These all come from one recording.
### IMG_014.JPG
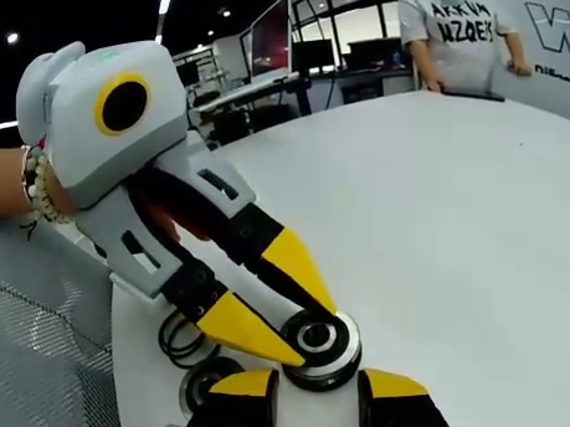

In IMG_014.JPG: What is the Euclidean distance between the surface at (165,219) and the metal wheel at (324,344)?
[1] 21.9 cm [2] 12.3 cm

2

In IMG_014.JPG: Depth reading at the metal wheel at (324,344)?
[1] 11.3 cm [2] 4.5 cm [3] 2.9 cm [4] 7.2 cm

1

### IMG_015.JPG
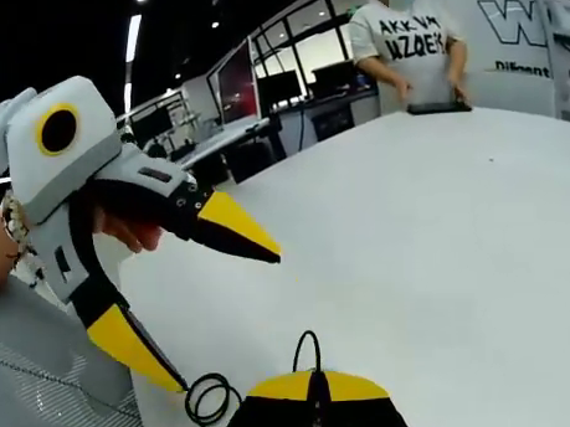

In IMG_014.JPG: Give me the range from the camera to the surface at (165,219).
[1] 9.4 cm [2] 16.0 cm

2

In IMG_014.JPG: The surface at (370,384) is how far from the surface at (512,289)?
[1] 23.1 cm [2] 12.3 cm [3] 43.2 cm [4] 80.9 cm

2

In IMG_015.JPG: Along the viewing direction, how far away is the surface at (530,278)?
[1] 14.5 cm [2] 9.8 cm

1

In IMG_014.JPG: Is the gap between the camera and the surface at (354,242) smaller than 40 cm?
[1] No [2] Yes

2

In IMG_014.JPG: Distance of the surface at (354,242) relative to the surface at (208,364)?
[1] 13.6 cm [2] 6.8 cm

1

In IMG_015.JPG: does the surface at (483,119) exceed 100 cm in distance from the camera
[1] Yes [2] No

2

